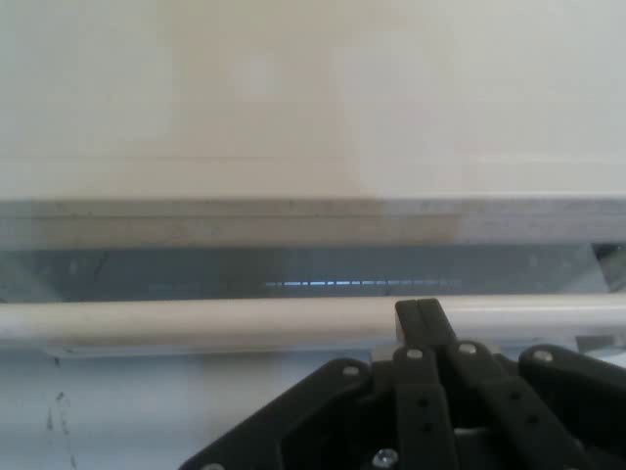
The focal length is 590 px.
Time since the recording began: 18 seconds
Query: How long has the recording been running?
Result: 18 seconds
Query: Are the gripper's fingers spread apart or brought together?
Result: The gripper looks closed, with its fingers together.
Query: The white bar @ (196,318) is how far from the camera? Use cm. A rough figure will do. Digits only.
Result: 26
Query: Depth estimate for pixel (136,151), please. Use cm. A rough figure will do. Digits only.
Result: 28
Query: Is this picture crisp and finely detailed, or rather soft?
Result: It is rather soft, with little fine detail.
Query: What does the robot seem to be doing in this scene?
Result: Possibly opening or closing a drawer
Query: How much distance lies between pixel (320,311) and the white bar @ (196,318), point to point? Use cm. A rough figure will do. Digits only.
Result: 6
